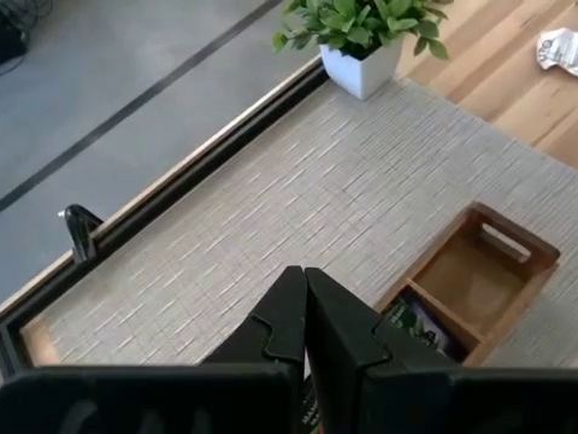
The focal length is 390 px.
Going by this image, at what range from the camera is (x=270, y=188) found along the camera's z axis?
0.431m

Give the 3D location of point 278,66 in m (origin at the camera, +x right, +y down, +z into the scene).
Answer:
(-0.049, -0.696, 1.812)

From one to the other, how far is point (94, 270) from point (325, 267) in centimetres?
25.6

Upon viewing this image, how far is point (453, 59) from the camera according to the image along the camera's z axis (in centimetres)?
46.7

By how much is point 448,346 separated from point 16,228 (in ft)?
6.183

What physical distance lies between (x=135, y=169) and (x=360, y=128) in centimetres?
144.9

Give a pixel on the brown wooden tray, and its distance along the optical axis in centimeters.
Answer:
(482, 273), 34.1 centimeters

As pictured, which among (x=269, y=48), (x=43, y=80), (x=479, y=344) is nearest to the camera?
(x=479, y=344)

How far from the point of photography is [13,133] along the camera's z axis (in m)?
1.956

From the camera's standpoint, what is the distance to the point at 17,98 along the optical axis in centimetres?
209.2

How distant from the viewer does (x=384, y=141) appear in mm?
431

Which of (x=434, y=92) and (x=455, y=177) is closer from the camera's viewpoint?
(x=455, y=177)

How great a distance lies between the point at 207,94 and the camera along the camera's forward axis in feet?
5.959

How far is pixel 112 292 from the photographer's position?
1.336 ft

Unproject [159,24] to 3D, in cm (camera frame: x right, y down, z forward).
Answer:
(-73.1, -108.3, 216.8)

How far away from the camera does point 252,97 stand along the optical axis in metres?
1.747

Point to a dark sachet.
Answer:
(416, 326)

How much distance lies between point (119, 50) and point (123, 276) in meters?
2.119

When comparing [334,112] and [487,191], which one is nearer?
[487,191]
